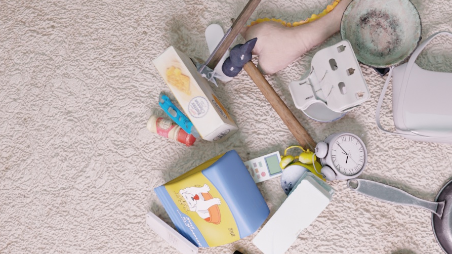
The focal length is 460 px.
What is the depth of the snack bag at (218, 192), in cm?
93.6
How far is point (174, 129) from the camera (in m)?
0.995
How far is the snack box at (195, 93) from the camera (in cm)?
98.3
